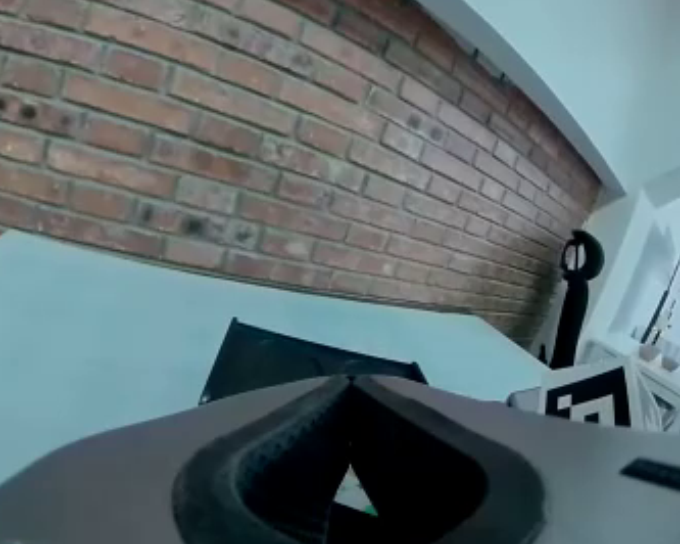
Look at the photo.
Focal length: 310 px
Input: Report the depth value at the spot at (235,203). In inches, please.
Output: 21.6 inches.
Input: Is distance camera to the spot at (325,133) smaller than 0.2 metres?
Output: Nope.
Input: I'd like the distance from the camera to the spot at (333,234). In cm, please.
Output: 66.3 centimetres.
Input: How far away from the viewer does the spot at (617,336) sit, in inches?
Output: 57.3 inches.
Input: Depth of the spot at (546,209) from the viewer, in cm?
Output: 97.9 centimetres.
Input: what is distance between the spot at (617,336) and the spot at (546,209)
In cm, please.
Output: 118.2 centimetres.
